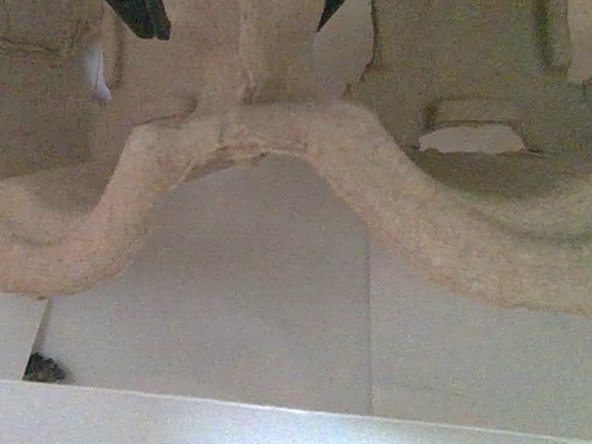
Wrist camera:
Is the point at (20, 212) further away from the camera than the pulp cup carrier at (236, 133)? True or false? true
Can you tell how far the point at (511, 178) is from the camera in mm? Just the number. 89
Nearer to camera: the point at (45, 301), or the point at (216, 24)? point at (216, 24)
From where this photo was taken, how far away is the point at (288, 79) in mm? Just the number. 72
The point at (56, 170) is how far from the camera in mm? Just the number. 108
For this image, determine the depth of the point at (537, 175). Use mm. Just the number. 88
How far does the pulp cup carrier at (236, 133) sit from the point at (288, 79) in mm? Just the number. 12
